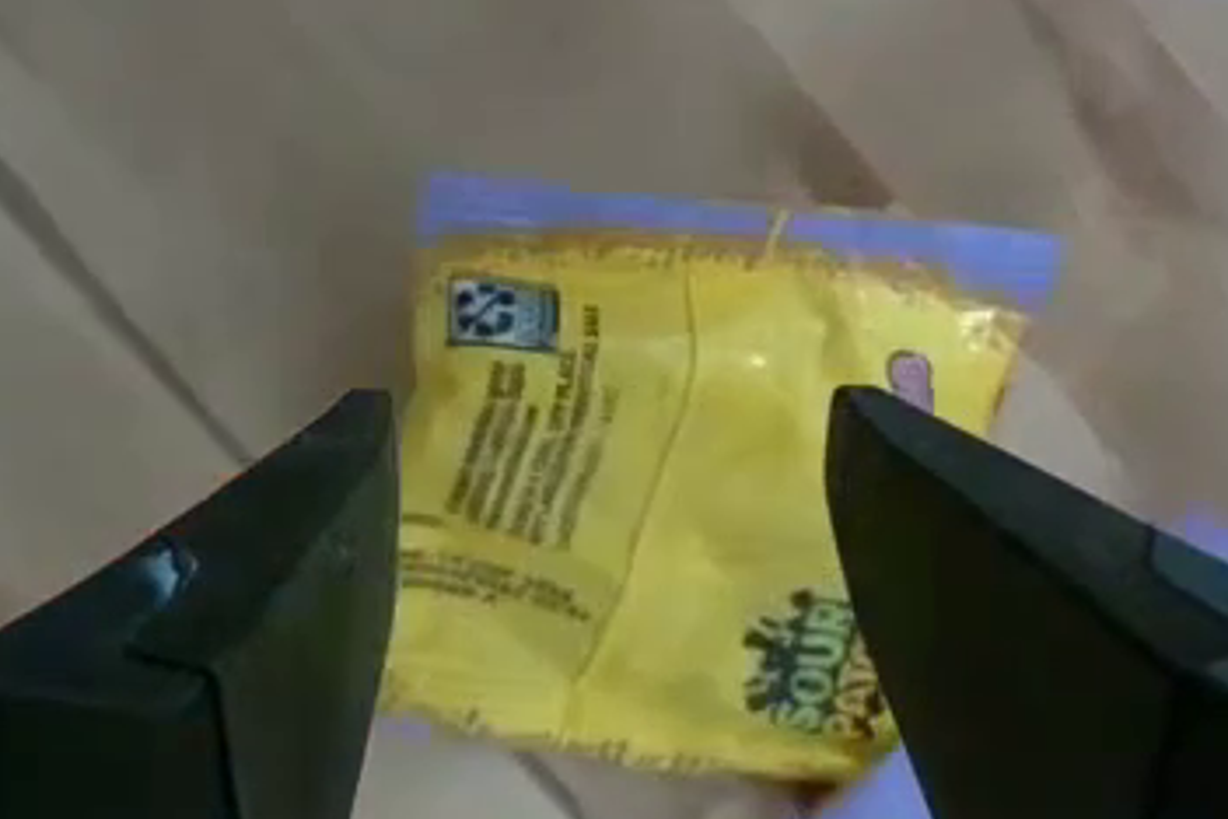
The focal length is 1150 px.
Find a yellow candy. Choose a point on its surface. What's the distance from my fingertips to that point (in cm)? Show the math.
Where the fingertips would meet: at (650, 449), depth: about 10.9 cm
Yellow candy: at (669, 505), depth: about 13.3 cm
Ahead = object depth - fingertip depth = 13.3 - 10.9 = 2.4 cm
Right of the fingertips: about 0.5 cm
Down from the fingertips: about 1.1 cm
Total distance = sqrt(ahead^2 + right^2 + down^2) = sqrt(2.4^2 + 0.5^2 + 1.1^2) = 2.7 cm
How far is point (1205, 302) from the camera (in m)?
0.16
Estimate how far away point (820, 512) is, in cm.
13.5
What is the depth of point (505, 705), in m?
0.14
